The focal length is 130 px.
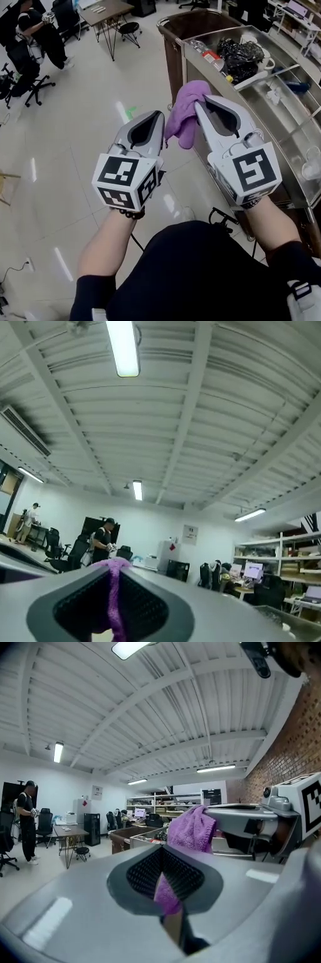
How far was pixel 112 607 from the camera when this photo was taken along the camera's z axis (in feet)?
0.25

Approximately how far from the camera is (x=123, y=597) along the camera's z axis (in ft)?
0.25

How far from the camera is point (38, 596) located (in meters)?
0.03

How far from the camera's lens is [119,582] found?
0.08 m
